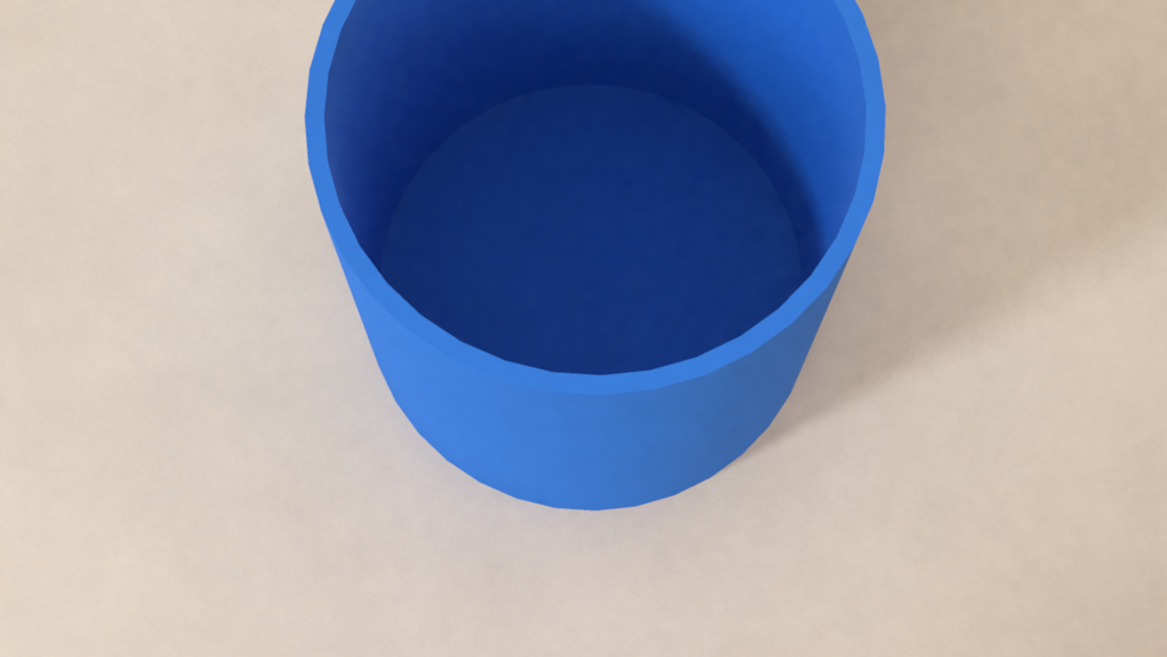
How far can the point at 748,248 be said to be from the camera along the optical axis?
42.8 centimetres

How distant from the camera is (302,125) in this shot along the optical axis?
43.8cm

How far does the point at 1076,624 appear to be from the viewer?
0.413 meters

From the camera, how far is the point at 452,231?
1.406 feet

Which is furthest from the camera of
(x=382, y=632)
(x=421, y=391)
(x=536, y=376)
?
(x=382, y=632)

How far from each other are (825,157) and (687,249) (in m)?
0.055

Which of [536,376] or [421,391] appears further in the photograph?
[421,391]

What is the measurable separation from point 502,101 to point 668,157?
3.5 centimetres

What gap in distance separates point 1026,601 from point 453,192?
0.137 metres

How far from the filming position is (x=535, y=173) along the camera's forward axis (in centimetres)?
43.2

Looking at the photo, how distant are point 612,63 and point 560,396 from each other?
0.119 m

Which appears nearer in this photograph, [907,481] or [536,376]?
[536,376]

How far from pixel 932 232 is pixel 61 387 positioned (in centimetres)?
17.6

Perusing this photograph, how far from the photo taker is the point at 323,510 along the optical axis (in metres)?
0.418

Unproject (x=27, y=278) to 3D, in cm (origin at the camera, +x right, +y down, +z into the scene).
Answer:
(-11.1, -1.0, 43.0)

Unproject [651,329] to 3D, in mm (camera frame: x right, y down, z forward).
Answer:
(13, 0, 423)

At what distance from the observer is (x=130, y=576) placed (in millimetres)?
415

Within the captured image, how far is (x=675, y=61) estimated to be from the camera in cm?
41.5

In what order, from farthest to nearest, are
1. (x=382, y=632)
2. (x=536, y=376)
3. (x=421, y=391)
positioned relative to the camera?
(x=382, y=632), (x=421, y=391), (x=536, y=376)

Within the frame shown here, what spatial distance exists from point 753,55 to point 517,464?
0.279 ft

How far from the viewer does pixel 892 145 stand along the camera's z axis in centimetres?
43.8

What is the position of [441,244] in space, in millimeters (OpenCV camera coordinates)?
(-28, -17, 428)

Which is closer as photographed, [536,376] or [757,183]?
[536,376]
